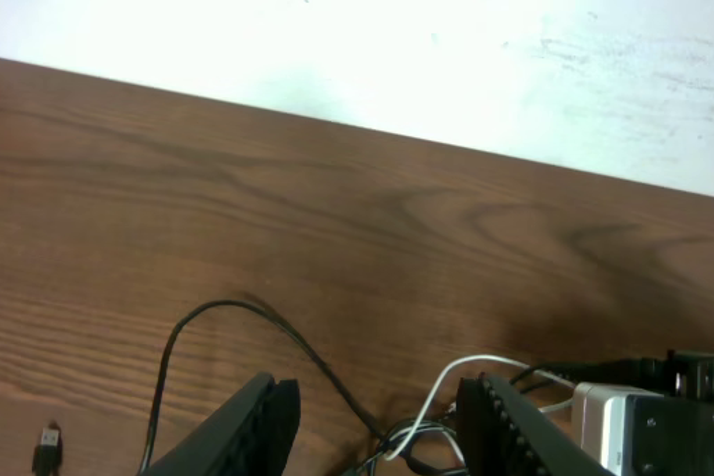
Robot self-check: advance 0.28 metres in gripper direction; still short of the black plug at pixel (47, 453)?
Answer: No
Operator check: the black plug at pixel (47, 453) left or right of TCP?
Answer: Left
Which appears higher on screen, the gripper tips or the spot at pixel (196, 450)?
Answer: The gripper tips
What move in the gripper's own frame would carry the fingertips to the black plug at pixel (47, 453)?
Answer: 0.247 metres to the left / 0.217 metres down / 0.157 metres forward
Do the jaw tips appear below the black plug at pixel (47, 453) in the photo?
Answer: No
